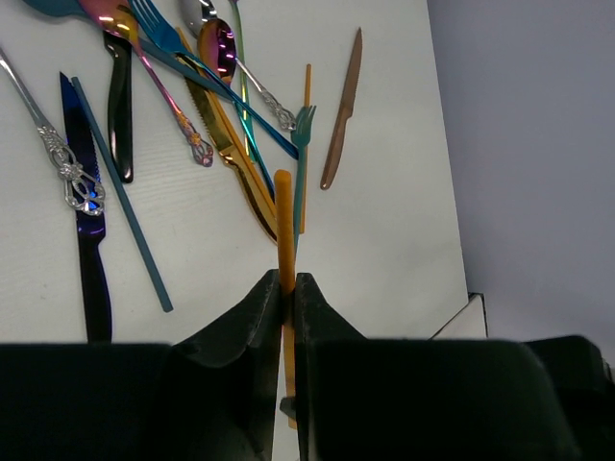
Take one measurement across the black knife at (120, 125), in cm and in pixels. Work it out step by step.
Real size: about 10.6 cm
Edges: (117, 38), (123, 182)
Apparent size = sqrt((123 - 117)^2 + (182 - 38)^2) = 144 px
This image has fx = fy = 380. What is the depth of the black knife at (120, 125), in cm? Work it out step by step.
Depth = focal length * real size / apparent size = 380 * 10.6 / 144 = 28.0 cm
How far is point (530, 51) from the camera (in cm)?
54.6
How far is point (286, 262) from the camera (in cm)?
12.3
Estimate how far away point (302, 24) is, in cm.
40.3
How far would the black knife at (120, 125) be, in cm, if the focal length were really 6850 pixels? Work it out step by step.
Depth = focal length * real size / apparent size = 6850 * 10.6 / 144 = 504.2 cm
